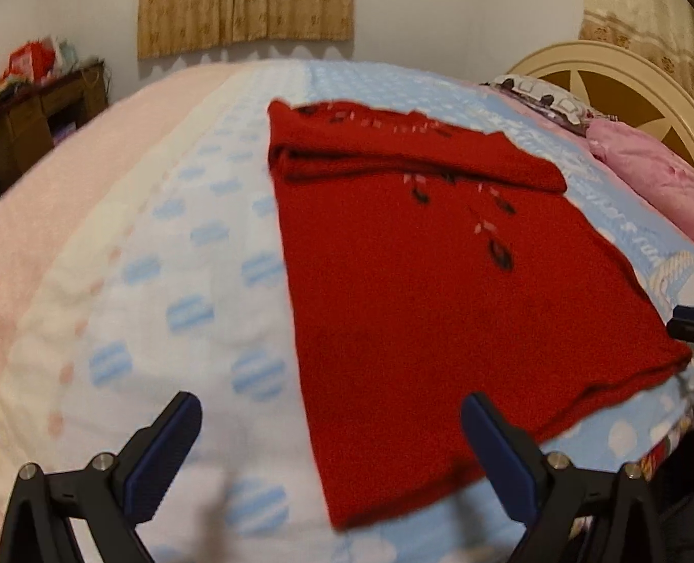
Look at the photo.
Input: Let me know the depth of the surface at [461, 442]. Use centimetres. Just the number.
Output: 12.8
Input: Compare the depth of the surface at [166, 379] and the surface at [238, 291]. Which is farther?
Output: surface at [238, 291]
Input: I'd like to know the distance between the surface at [113, 404] and the surface at [461, 442]. Use centimetres. Just the number.
Output: 17.4
Input: Which is the more faraway one, the surface at [113, 404] or the surface at [434, 194]?
Output: surface at [434, 194]
Input: What's the z-distance of the surface at [574, 158] from the camera? Use centimetres. Just the number.
Output: 56.5
